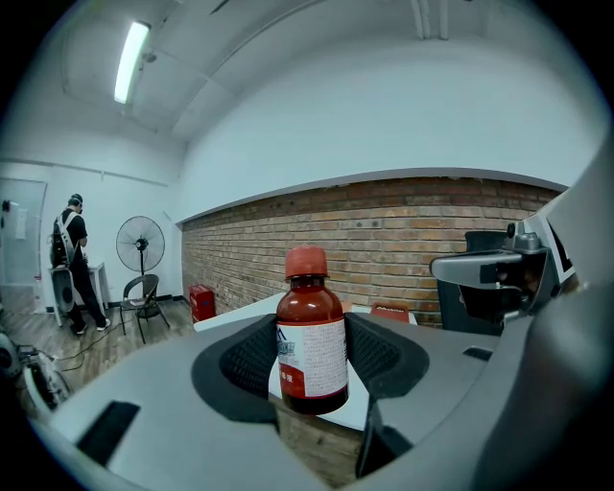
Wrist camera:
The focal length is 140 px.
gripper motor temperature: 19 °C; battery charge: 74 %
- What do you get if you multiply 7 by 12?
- Multiplying 7 by 12 gives 84.
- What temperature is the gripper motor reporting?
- The gripper motor is reporting 19 °C.
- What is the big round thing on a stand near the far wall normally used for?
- Blowing air to cool people
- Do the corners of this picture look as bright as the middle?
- No, the corners fade to black, while the middle is well lit.
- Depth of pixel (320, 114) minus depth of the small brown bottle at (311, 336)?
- 64.8 centimeters.
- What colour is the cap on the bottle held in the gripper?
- The bottle's cap is red.
